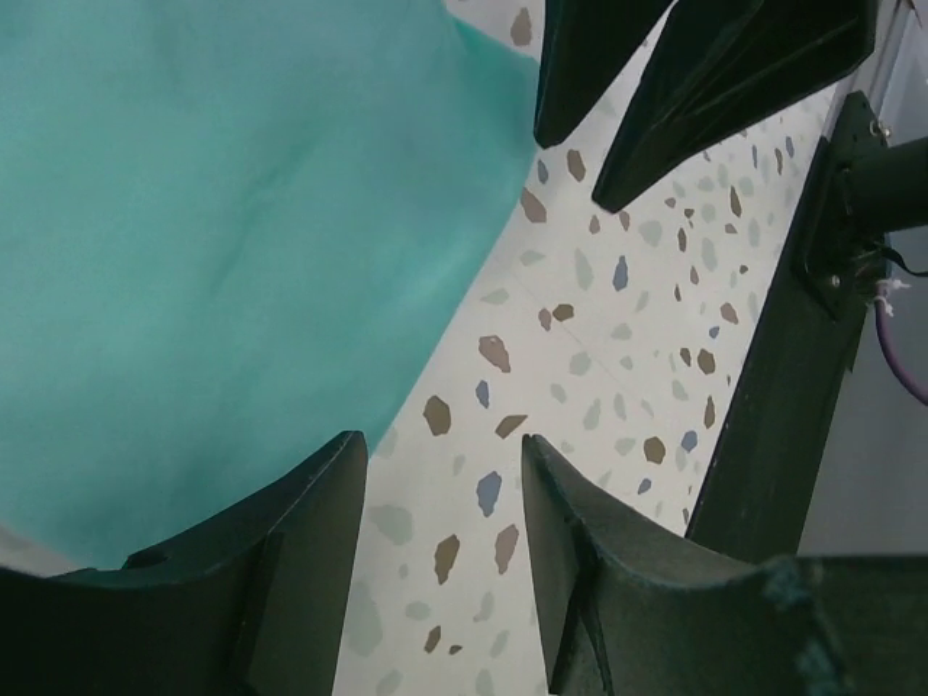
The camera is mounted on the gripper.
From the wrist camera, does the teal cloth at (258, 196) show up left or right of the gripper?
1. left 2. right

1

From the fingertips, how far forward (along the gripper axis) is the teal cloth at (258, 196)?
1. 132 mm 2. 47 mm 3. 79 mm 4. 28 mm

3

